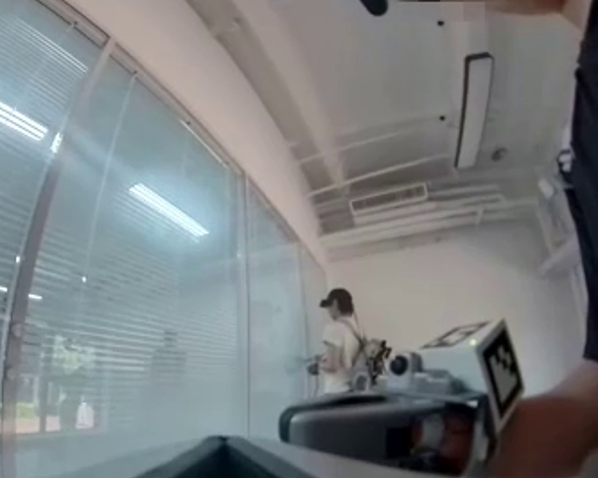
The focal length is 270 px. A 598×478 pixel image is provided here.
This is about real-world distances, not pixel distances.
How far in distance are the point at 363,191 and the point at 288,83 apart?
1702 millimetres

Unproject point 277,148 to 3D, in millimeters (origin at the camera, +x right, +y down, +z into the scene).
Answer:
(-179, -874, 2683)

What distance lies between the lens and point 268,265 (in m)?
1.794

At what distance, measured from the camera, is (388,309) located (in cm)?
338.8

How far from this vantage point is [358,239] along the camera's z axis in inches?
139.44

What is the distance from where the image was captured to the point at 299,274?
2.397 m

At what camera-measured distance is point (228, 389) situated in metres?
1.033

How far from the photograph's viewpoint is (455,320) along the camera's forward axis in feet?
10.137

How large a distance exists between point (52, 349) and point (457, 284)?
3794 millimetres

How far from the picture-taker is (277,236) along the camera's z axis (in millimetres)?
2104

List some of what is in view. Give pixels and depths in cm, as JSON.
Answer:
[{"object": "distant person", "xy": [343, 336], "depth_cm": 182.8}]

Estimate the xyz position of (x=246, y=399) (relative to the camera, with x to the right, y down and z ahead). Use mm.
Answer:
(-216, 774, 1151)

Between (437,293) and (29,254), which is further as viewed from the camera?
(437,293)

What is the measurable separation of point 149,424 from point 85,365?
296 mm

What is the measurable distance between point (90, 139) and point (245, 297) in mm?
1008

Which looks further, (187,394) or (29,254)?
(187,394)

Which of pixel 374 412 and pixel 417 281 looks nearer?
pixel 374 412

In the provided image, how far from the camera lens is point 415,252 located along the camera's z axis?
362.4 cm
